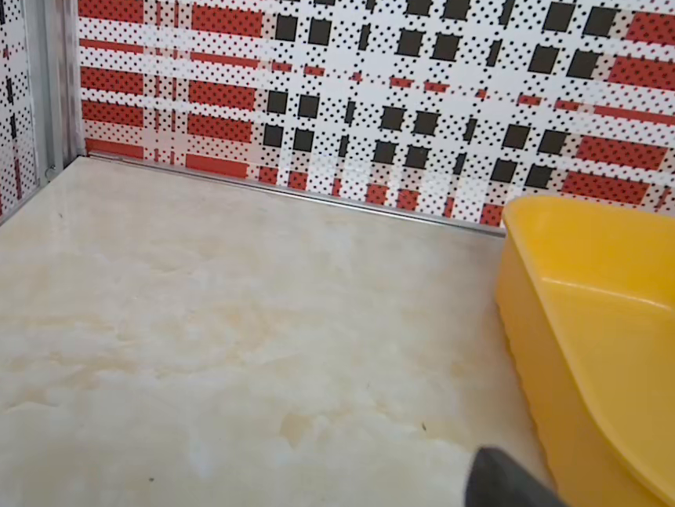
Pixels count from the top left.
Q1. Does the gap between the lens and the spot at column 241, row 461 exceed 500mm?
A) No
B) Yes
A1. A

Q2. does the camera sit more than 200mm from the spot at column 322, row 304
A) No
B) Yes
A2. B

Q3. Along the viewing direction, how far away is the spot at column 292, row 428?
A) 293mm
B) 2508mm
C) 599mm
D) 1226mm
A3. A

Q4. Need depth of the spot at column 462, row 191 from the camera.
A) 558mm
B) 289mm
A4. A

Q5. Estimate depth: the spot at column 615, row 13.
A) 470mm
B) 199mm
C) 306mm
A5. A

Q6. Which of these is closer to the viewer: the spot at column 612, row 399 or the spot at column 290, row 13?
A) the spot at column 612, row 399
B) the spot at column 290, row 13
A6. A

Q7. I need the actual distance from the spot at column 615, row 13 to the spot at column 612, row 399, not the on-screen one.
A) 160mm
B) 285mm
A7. B

